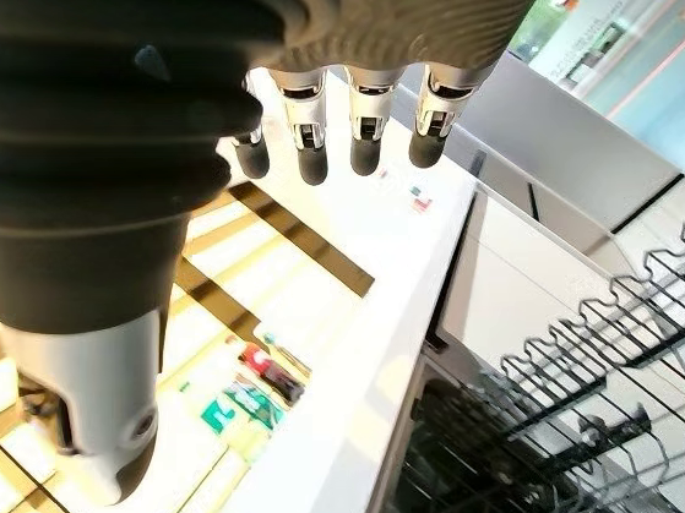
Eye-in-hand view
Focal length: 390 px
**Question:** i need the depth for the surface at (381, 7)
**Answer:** 0.075 metres

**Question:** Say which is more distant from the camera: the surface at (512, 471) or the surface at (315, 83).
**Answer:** The surface at (512, 471)

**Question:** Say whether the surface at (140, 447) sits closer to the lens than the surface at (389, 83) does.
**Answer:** Yes

